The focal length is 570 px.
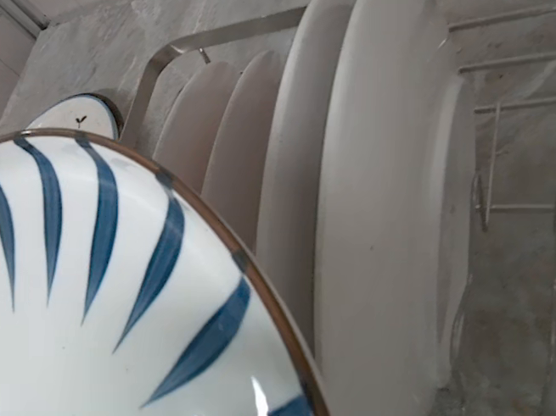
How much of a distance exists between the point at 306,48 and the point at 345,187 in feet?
0.165

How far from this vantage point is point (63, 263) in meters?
0.156

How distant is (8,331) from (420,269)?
132 mm

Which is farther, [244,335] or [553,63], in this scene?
[553,63]

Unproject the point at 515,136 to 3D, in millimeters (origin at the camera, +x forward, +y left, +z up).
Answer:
(383, -134, 40)

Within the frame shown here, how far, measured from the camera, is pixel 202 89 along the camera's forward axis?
26.1 centimetres

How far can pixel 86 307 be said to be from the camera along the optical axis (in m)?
0.153

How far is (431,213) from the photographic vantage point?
7.83 inches

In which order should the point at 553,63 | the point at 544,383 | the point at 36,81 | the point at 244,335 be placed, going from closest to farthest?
the point at 244,335 < the point at 544,383 < the point at 553,63 < the point at 36,81

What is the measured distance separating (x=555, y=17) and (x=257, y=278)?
357 millimetres

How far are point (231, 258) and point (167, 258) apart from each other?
0.80 inches

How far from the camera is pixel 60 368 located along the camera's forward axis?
0.514 ft

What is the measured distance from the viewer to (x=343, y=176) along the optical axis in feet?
0.556

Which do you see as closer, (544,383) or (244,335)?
(244,335)

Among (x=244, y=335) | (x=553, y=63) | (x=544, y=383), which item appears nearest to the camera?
(x=244, y=335)

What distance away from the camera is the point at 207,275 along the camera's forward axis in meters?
0.132

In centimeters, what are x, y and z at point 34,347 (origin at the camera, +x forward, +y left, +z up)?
(16.1, 7.3, -4.0)

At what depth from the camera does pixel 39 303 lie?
0.160 m

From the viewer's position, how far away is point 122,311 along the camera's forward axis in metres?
0.147

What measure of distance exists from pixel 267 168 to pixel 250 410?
74 millimetres

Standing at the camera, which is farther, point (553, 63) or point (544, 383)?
point (553, 63)

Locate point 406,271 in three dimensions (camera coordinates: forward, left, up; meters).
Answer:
(0.191, -0.036, -0.018)

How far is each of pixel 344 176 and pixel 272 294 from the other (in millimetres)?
57
